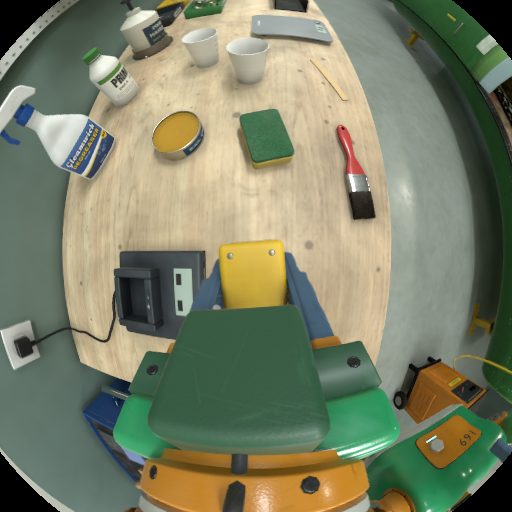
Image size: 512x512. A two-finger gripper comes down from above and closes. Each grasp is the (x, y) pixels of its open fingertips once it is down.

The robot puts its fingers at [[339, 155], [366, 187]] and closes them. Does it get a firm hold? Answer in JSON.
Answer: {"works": false, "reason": "finger_hits_object"}

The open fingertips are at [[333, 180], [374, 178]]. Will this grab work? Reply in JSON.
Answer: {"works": true}

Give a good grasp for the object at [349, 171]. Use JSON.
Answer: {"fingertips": [[337, 169], [365, 169]]}

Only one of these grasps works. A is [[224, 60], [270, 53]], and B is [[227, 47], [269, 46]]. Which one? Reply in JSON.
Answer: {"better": "A", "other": "slips"}

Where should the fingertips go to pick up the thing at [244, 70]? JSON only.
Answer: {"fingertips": [[223, 59], [272, 57]]}

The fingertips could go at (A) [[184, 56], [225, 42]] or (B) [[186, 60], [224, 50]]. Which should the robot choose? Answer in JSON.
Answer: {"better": "A", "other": "slips"}

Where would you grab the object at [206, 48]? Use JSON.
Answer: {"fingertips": [[182, 56], [224, 44]]}

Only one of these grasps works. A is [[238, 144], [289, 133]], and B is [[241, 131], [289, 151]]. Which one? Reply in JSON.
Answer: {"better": "A", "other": "too_narrow"}

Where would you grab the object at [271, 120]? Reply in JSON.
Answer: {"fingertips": [[239, 146], [290, 136]]}

